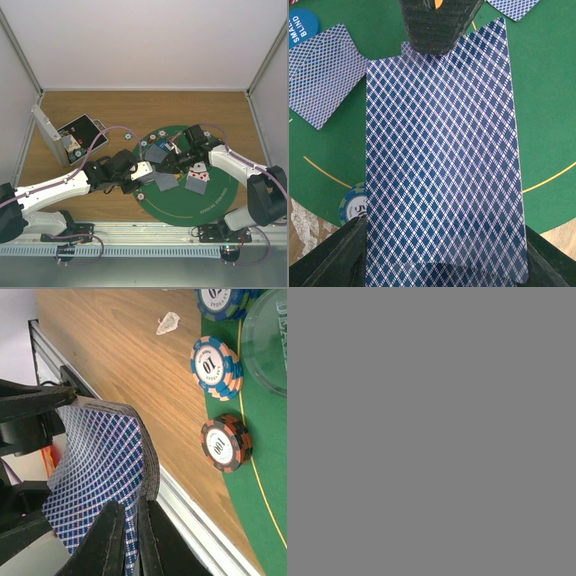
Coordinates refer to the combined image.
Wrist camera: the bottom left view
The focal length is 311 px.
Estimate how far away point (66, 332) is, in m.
0.50
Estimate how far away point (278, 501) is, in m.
0.20
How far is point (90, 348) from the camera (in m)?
0.43
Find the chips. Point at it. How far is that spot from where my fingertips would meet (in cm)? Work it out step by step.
Where the fingertips would meet: pixel (132, 515), depth ≈ 9.6 cm
Chips: pixel (227, 443), depth ≈ 21.4 cm
Ahead = object depth − fingertip depth = 21.4 − 9.6 = 11.8 cm
Right of the fingertips ≈ 6.6 cm
Down from the fingertips ≈ -0.9 cm
Distance = √(ahead² + right² + down²) = √(11.8² + 6.6² + (-0.9)²) = 13.6 cm
